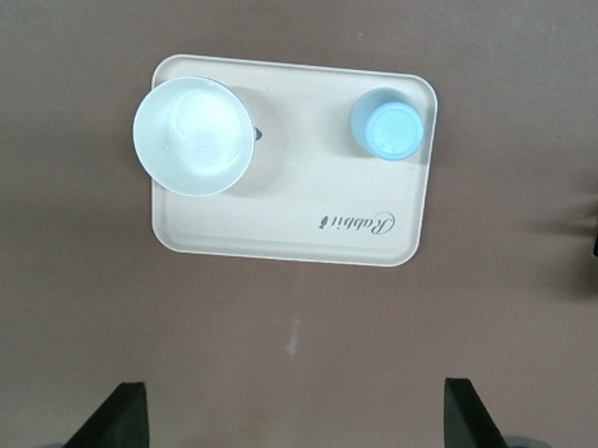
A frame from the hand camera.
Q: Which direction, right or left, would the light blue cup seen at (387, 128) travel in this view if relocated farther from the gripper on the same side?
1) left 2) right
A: 2
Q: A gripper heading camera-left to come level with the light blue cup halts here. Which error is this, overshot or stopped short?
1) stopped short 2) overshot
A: 2
